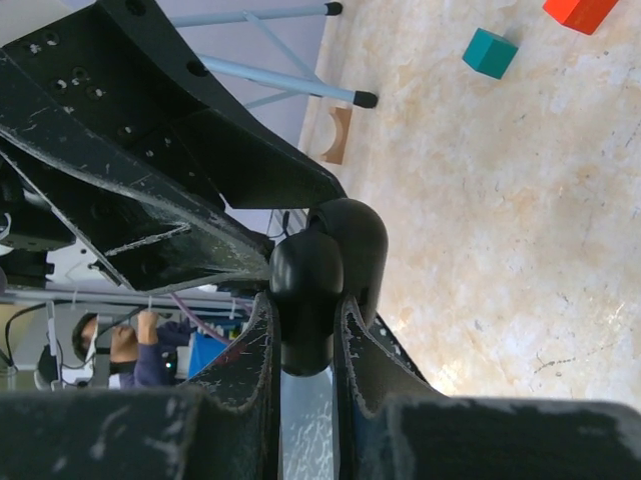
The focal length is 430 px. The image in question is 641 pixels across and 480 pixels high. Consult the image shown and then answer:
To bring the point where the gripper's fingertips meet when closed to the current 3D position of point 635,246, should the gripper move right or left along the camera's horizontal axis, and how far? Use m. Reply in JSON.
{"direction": "right", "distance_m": 0.170}

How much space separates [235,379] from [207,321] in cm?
90.6

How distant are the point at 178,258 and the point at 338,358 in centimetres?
10.1

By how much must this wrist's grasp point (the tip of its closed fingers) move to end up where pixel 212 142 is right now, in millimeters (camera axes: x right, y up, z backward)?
(-42, 62, -30)

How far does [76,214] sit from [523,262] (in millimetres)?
268

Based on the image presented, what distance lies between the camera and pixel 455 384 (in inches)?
13.67

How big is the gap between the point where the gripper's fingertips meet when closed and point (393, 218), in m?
0.329

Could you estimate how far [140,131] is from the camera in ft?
0.596

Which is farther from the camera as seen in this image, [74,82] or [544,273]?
[544,273]

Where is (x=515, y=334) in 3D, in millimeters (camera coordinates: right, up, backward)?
(135, -65, -296)

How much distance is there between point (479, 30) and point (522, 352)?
0.239 m

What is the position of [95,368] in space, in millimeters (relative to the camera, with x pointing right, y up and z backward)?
(-473, -271, -910)

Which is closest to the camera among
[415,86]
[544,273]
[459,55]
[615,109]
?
[615,109]

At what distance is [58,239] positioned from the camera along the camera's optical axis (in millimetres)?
283

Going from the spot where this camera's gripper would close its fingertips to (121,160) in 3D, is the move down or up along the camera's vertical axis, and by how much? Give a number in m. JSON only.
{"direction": "up", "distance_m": 0.048}

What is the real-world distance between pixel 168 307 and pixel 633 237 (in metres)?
0.851

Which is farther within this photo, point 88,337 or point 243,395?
point 88,337

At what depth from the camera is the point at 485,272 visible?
0.328m

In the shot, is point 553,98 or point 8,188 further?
point 553,98

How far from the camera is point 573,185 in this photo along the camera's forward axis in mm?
266

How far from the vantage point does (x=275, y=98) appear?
2.156 ft

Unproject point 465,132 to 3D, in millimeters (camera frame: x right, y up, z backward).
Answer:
(123, 91, -367)

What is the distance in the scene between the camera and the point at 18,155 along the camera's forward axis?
151 millimetres

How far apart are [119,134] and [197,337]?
82.7 centimetres

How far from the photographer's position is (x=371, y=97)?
52.0 cm

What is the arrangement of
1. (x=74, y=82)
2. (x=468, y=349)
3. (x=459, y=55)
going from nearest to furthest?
1. (x=74, y=82)
2. (x=468, y=349)
3. (x=459, y=55)

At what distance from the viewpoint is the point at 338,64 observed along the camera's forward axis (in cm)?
66.2
